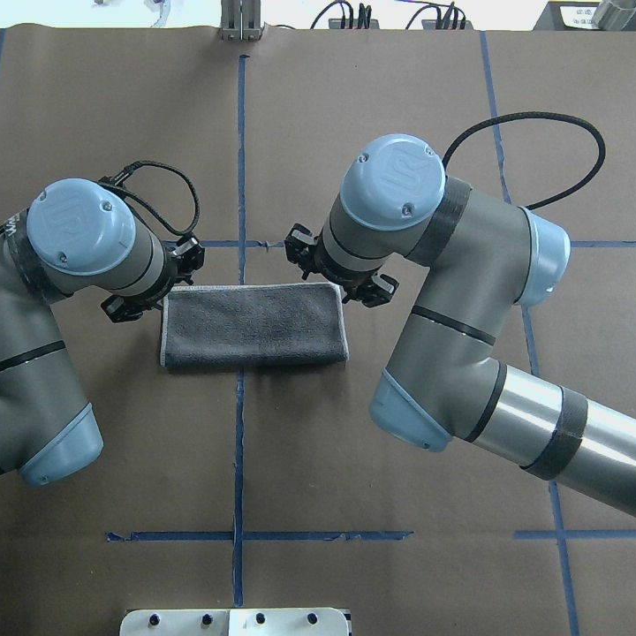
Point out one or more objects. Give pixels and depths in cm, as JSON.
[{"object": "aluminium frame post", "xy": [240, 19], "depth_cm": 99.2}, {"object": "metal cup", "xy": [610, 15], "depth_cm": 107.8}]
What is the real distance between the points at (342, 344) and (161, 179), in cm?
37.1
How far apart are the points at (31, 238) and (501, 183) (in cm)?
72.4
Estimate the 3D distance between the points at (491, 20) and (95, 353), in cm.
98.4
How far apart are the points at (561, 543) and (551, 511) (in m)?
0.038
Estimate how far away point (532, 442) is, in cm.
49.8
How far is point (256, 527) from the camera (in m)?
0.760
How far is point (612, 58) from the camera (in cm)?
102.5
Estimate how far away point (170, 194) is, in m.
0.926
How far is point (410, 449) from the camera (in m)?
0.794
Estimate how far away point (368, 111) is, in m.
0.979
